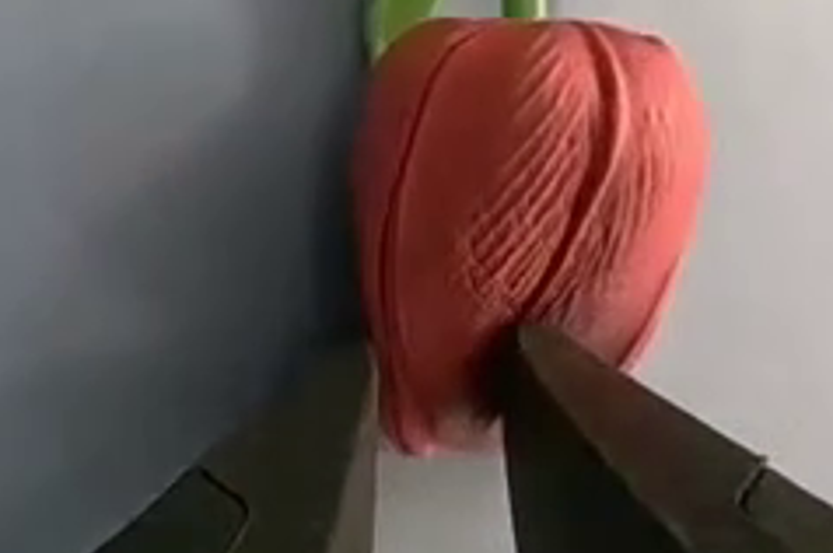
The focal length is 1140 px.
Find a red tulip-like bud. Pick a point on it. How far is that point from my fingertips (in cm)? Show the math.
Where the fingertips would meet: at (467, 383), depth ≈ 10.9 cm
Red tulip-like bud: at (537, 134), depth ≈ 10.2 cm
Ahead = object depth − fingertip depth = 10.2 − 10.9 = -0.7 cm
Right of the fingertips ≈ 0.6 cm
Down from the fingertips ≈ -2.3 cm
Straight-line distance = √(ahead² + right² + down²) = √((-0.7)² + 0.6² + (-2.3)²) = 2.5 cm
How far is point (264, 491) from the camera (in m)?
0.071
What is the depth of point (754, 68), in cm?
16.0
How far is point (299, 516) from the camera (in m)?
0.068
